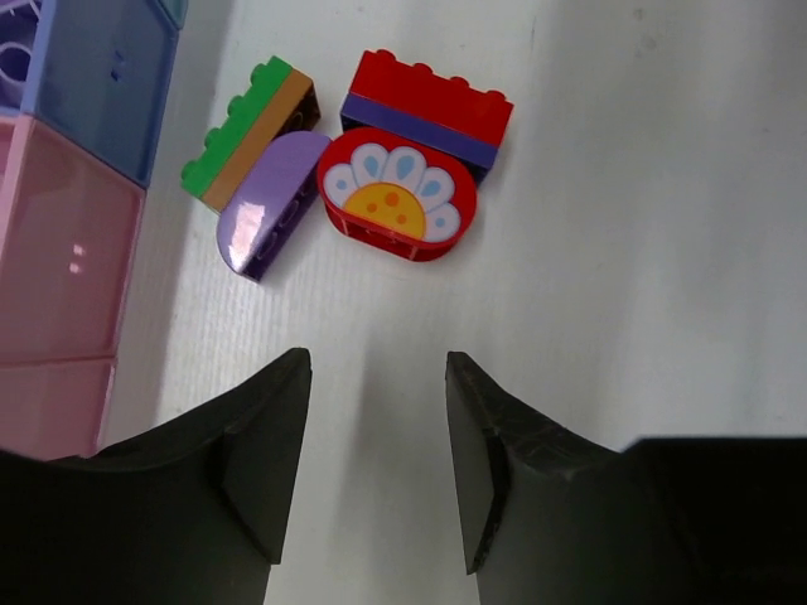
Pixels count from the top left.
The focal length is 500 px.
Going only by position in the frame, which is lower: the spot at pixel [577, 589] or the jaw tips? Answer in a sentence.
In the frame, the spot at pixel [577, 589] appears lower than the jaw tips.

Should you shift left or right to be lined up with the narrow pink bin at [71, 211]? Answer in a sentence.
Relative to my fingers, the narrow pink bin at [71, 211] is on my left.

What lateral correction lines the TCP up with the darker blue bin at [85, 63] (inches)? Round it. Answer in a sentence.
The left/right displacement of the darker blue bin at [85, 63] relative to the tool tip is 4 in to the left.

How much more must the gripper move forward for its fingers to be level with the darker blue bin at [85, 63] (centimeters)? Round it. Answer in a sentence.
Looking down the gripper's axis, the fingertips are behind the darker blue bin at [85, 63] by 9 cm.

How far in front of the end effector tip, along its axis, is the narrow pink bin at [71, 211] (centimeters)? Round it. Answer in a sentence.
Along the tool axis, the narrow pink bin at [71, 211] sits beyond the tool tip by 5 cm.

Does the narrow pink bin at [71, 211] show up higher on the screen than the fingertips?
Yes.

